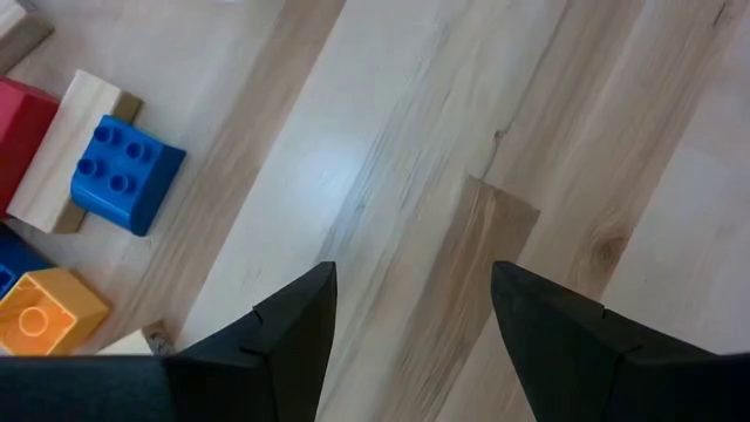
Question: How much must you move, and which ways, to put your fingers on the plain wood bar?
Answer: Left by 6.1 in; up by 1.0 in; forward by 3.1 in.

